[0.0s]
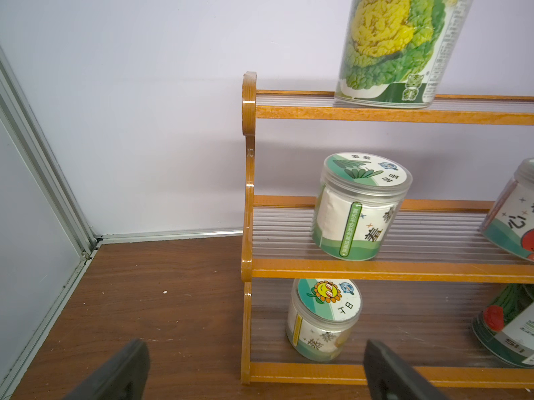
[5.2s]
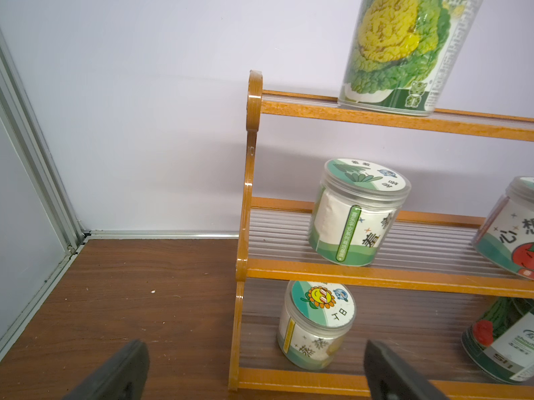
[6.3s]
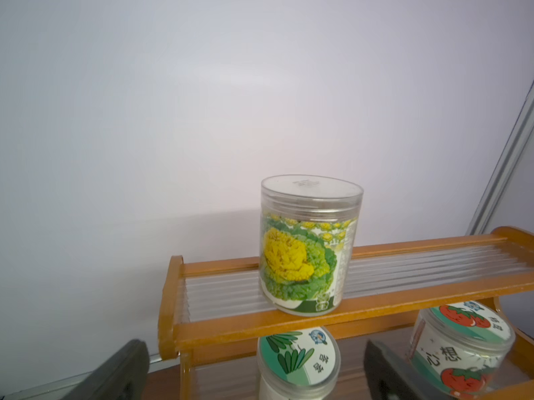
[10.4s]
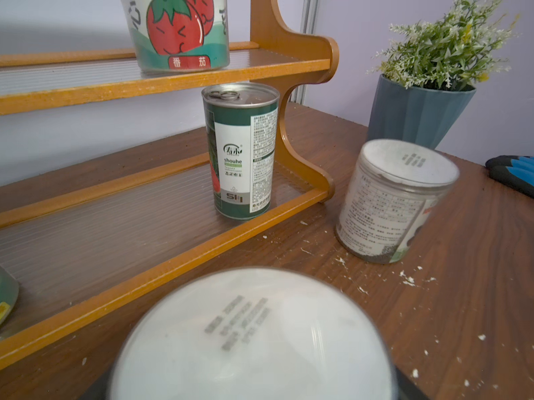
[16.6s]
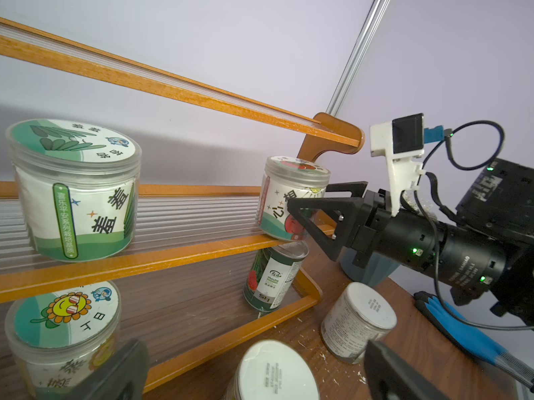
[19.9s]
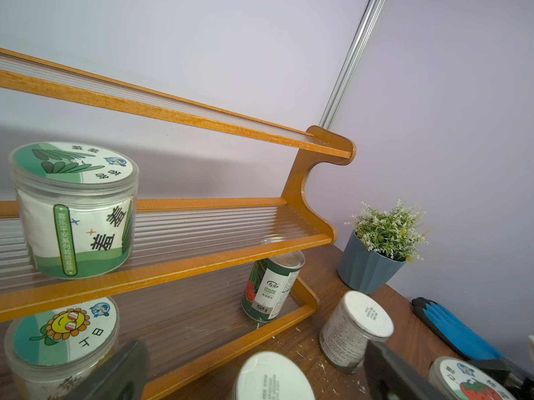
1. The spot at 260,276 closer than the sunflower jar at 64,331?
no
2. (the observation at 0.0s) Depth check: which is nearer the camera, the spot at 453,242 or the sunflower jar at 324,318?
Measured from the camera, the closer of the spot at 453,242 and the sunflower jar at 324,318 is the sunflower jar at 324,318.
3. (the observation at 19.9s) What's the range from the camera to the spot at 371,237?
From the lens, the spot at 371,237 is about 21 in away.
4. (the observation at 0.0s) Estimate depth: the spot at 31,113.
Looking through the camera, the spot at 31,113 is about 15 in away.
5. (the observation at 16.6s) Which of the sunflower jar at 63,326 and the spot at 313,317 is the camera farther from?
Ranking the sunflower jar at 63,326 and the spot at 313,317 by depth, the farther comes out as the spot at 313,317.
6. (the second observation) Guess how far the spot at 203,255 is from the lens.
Seen from the camera, the spot at 203,255 lies at a depth of 18 in.
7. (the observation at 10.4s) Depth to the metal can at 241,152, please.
The metal can at 241,152 is at a depth of 9 in.
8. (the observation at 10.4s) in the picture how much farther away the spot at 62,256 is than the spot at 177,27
The distance from the camera to the spot at 62,256 minus the distance to the spot at 177,27 comes out to 2 in.
